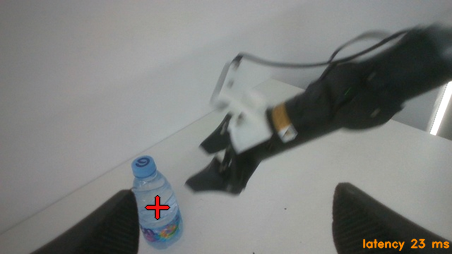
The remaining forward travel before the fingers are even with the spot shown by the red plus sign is 28.5 centimetres.
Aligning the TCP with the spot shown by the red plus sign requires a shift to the left.
